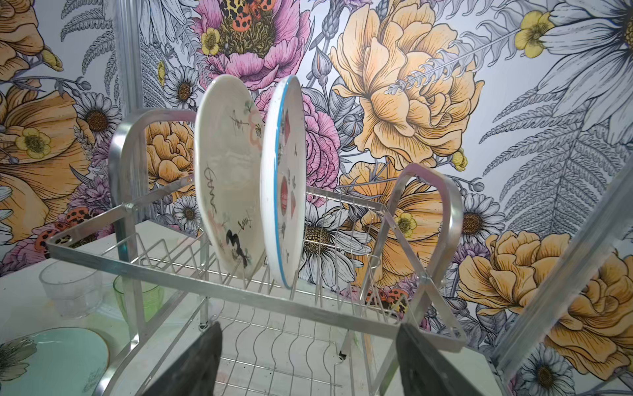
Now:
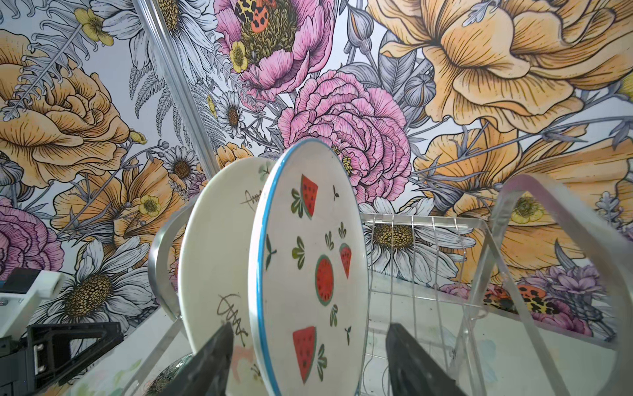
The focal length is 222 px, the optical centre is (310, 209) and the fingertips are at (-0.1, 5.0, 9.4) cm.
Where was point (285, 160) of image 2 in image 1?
[286, 89]
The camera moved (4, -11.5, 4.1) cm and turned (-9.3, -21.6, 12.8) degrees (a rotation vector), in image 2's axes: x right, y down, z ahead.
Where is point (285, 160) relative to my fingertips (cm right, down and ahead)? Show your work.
Match in image 1: (286, 89)
Lens distortion: small
With the camera's turn undone = (286, 89) rotated by (9.3, 21.6, -12.8) degrees = (338, 36)
Disparity in y = 36 - 160 = -124 px
Pixels from centre = 36 - 209 = -173 px
Depth = (focal length * move down - pixels from centre * move ahead) / disparity = (222 * (-11.5) - (-173) * 4.1) / (-124) = (-2553 - (-709.3)) / (-124) = -1843.7 / (-124) = 14.9 cm
Right of the camera ~ -1.7 cm
Down from the camera ~ -3.0 cm
From the fingertips = (right, down, depth) - fingertips = (-1.7, -3.0, 14.9) - (-0.1, 5.0, 9.4) = (-1.6, -8.0, 5.5) cm
Between the fingers? no
